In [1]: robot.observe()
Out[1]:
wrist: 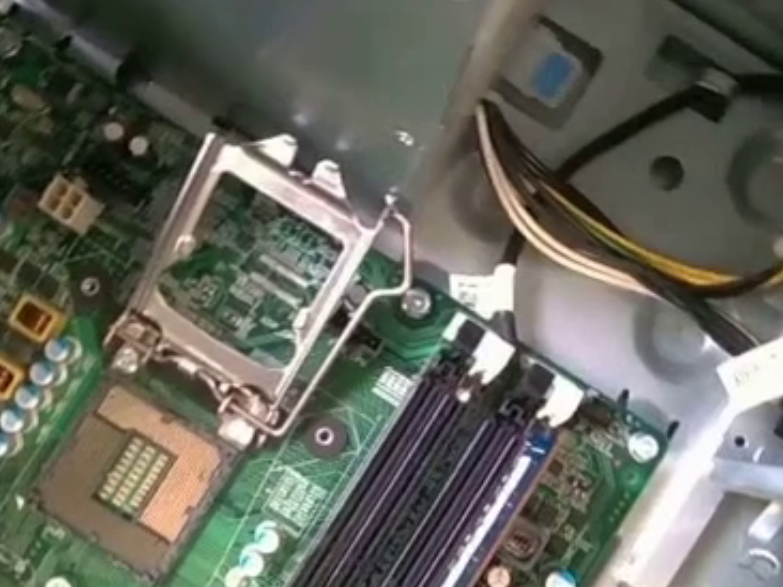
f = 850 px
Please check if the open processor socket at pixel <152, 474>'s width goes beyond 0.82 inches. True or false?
True.
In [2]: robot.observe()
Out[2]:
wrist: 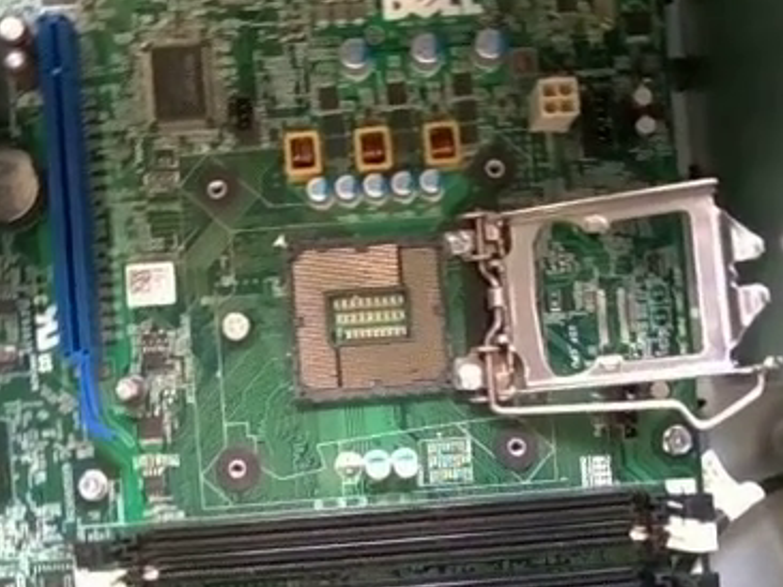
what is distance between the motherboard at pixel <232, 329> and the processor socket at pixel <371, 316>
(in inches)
1.5 inches.
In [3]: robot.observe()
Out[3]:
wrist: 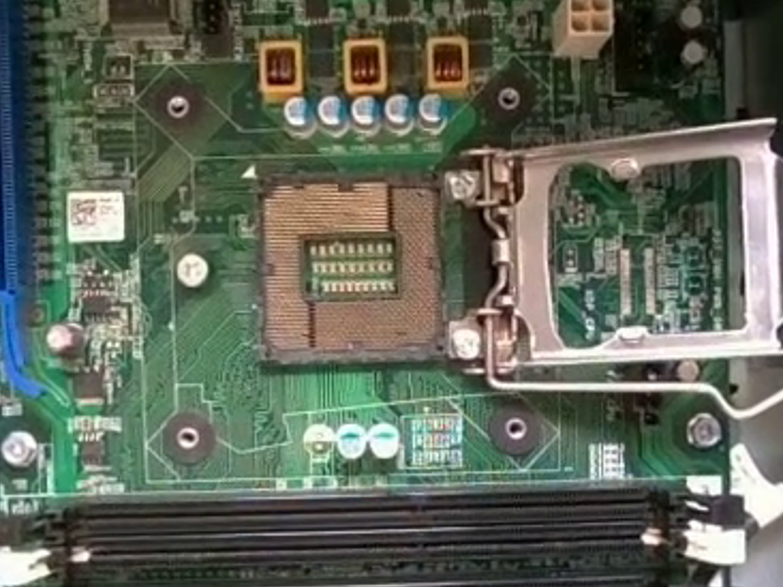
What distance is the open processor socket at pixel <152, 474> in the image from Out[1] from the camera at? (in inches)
9.0 inches.
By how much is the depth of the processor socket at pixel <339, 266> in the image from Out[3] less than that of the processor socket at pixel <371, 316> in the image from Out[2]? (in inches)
1.4 inches.
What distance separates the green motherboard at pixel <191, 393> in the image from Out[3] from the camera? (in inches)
7.7 inches.
